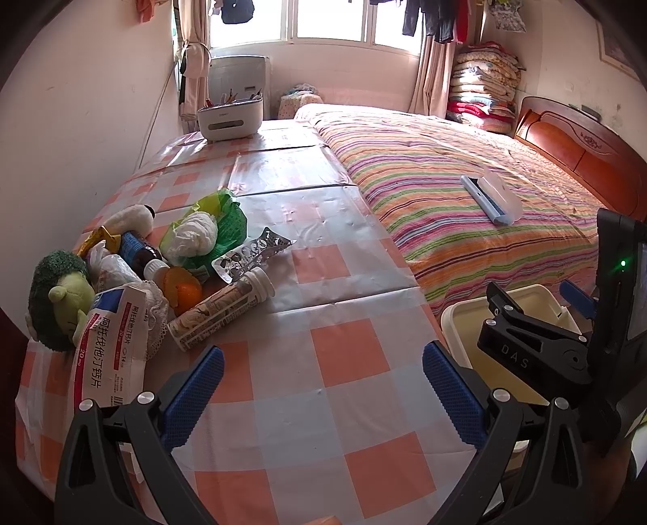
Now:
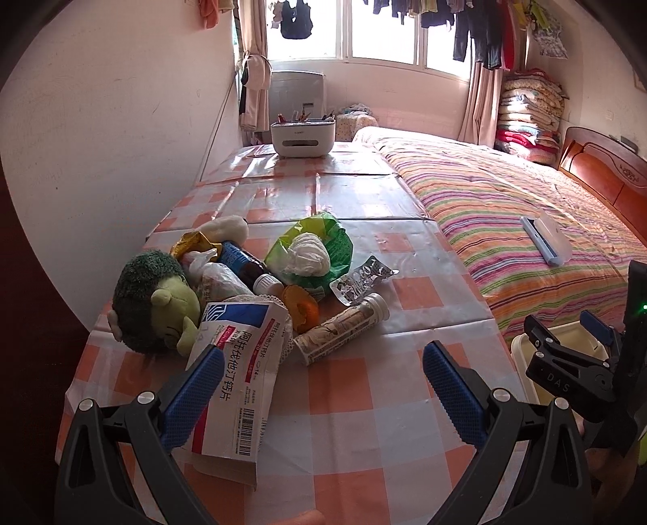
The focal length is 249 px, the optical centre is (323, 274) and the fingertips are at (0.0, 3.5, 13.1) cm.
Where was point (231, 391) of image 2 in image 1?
[100, 378]
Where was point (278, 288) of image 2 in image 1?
[163, 272]
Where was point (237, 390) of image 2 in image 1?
[106, 377]
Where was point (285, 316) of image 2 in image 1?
[148, 300]
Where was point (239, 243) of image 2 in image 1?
[142, 232]
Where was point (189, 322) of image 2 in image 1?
[81, 315]
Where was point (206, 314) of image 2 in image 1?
[92, 305]
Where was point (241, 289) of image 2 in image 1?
[129, 278]
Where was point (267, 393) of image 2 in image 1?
[136, 380]
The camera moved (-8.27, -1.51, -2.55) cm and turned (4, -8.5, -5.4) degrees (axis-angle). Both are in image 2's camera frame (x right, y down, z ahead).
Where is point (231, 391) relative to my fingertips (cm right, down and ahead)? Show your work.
In image 1: (100, 378)
Lens distortion: too large to triangulate
Estimated depth ≈ 15.7 cm
Right of the camera ≈ -6.7 cm
Down from the camera ≈ 8.5 cm
Offset = (right, down, depth) - fingertips = (-6.7, 8.5, 15.7) - (0.0, 3.5, 13.1) = (-6.7, 5.0, 2.6) cm
Between the fingers? no
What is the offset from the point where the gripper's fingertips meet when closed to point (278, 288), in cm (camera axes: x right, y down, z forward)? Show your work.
In image 1: (163, 272)
Lens distortion: too large to triangulate
Estimated depth ≈ 26.8 cm
Right of the camera = (x - centre x) · depth / focal length = (278 - 323) · 26.8 / 249 = -4.8 cm
Down from the camera = (y - centre y) · depth / focal length = (288 - 274) · 26.8 / 249 = 1.5 cm
Offset = (right, down, depth) - fingertips = (-4.8, 1.5, 26.8) - (0.0, 3.5, 13.1) = (-4.8, -2.0, 13.7) cm
Between the fingers? no
